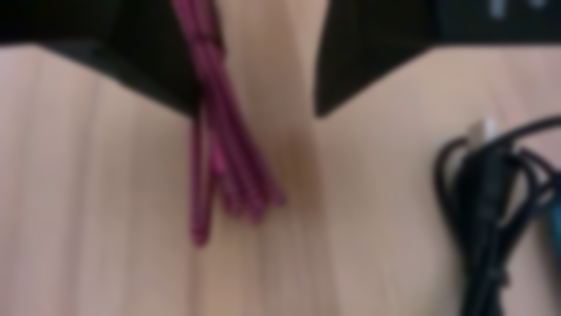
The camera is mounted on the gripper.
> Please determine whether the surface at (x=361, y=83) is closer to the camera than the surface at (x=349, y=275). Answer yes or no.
Yes.
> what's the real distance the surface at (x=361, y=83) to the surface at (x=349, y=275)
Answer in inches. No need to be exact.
Looks like 3 in.
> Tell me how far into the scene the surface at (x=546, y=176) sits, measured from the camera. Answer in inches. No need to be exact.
Depth: 5 in.
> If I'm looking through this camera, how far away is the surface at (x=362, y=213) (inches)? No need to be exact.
That's 5 in.
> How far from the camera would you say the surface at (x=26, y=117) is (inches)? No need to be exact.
4 in from the camera.
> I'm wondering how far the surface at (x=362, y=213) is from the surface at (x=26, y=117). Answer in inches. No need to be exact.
That's roughly 6 in.
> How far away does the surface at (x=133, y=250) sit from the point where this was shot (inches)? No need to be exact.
Its depth is about 4 in.
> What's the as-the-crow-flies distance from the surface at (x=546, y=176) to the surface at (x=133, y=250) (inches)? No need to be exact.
About 7 in.
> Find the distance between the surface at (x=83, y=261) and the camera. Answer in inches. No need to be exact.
Close to 4 in.
